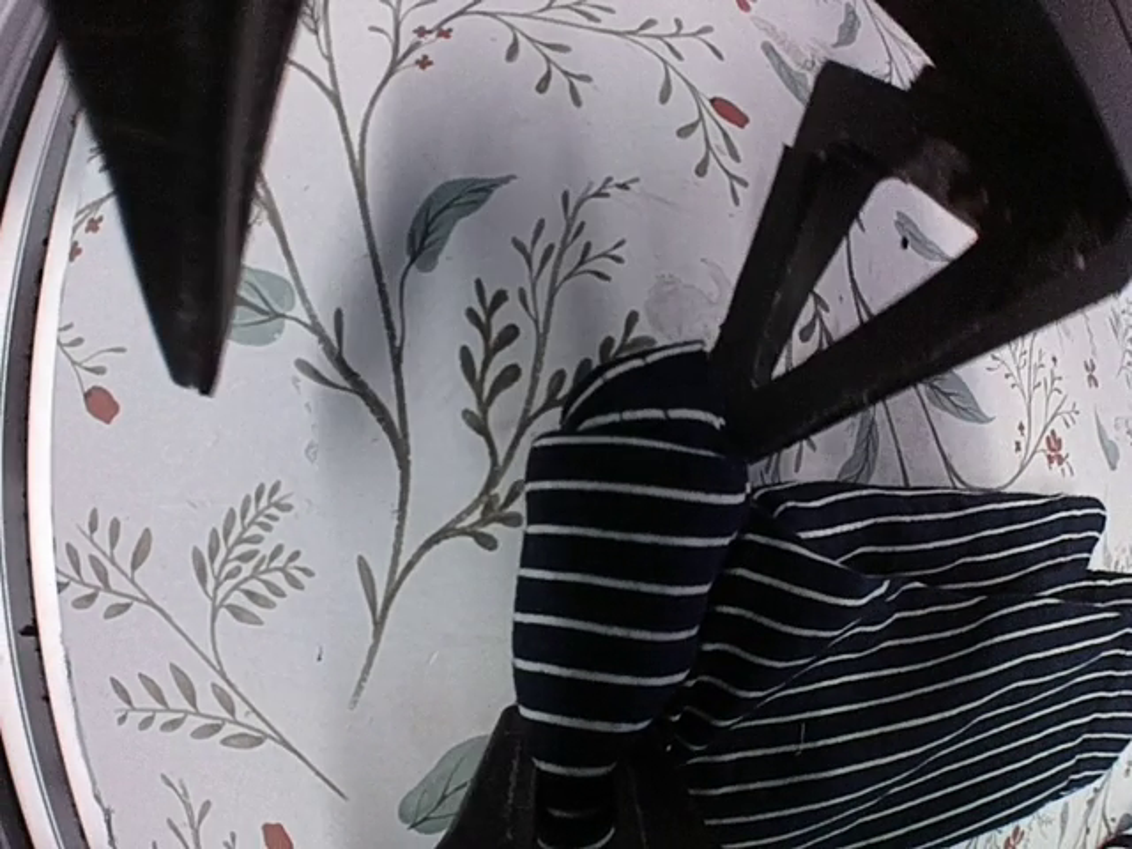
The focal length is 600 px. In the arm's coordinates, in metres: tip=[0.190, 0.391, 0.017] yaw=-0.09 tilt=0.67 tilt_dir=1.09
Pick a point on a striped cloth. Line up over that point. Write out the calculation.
Striped cloth: at (871, 667)
Spot straight below the gripper: (576, 728)
Error right in the picture ≈ 0.066 m
Error up in the picture ≈ 0.001 m
Picture right, in the arm's axes = (cos(yaw), sin(yaw)) = (cos(-0.09), sin(-0.09)) = (0.996, -0.090)
Picture up, in the arm's axes = (-sin(yaw), cos(yaw)) = (0.090, 0.996)
Move = error right × picture right + error up × picture up = 0.066 × (0.996, -0.090) + 0.001 × (0.090, 0.996) = (0.066, -0.005) m
New position = tip + move = (0.190, 0.391) + (0.066, -0.005) = (0.256, 0.386) m
Distance to move = √(0.066² + (-0.005)²) = 0.066 m
Lined up to begin with (within 0.02 m)? 0.066 ≥ 0.02, so no
